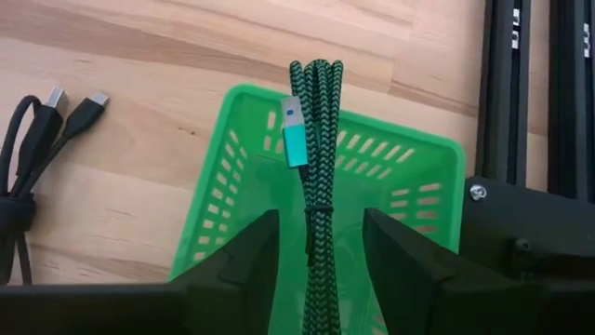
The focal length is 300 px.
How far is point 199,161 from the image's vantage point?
18.1 cm

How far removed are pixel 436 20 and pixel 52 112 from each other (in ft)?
0.857

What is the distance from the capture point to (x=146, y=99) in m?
0.186

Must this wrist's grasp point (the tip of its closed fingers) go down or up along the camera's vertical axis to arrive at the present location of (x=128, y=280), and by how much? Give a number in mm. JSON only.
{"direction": "down", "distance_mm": 42}

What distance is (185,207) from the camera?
176mm

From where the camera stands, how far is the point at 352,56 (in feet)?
0.693

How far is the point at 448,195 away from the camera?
133mm

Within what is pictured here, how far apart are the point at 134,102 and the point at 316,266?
155 mm

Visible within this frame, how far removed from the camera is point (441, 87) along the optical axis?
0.705 feet

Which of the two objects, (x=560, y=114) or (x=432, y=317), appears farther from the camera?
(x=560, y=114)

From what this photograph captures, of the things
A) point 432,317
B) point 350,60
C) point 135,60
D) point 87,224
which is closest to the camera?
point 432,317

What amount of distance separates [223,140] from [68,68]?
13.0cm

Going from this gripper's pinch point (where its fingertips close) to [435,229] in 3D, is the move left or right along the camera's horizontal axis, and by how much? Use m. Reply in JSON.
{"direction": "right", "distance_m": 0.054}

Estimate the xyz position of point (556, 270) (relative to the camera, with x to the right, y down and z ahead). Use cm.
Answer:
(12.5, 4.8, 14.3)

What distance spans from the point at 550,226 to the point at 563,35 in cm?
15.1

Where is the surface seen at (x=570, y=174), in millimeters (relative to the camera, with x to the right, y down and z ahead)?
(182, 4, 198)

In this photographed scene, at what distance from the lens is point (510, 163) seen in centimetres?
19.2

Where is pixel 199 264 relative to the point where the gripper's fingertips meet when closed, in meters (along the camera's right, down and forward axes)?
(-0.031, 0.002, -0.044)

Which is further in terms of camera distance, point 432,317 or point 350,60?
point 350,60

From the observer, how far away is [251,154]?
18.2 cm

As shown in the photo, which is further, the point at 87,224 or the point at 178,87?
the point at 178,87

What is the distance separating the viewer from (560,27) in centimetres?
22.8

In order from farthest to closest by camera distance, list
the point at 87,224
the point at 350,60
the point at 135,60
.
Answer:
the point at 350,60 → the point at 135,60 → the point at 87,224

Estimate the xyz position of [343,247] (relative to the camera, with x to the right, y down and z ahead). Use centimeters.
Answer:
(2.9, 4.6, 17.9)

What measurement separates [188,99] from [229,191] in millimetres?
70

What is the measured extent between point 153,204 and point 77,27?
12.5 centimetres

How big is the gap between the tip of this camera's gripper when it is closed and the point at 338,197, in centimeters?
7.7
